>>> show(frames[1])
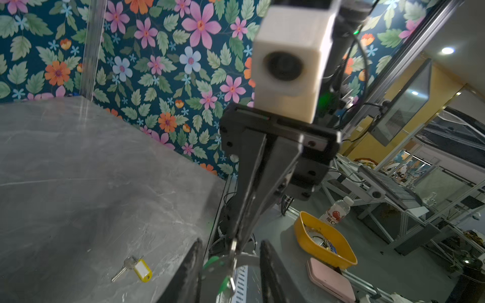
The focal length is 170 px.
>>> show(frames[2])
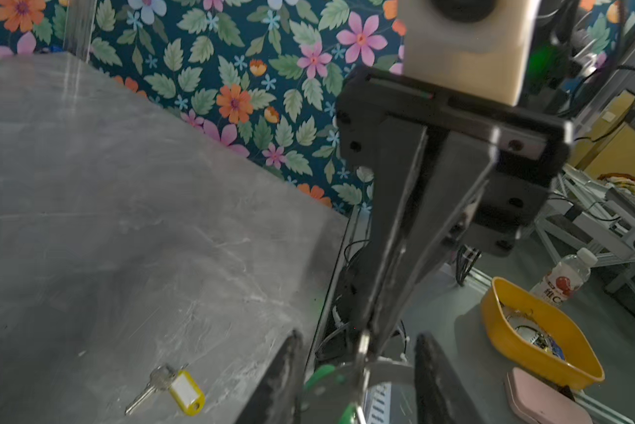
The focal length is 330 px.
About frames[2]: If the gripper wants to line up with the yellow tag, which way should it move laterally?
Left.
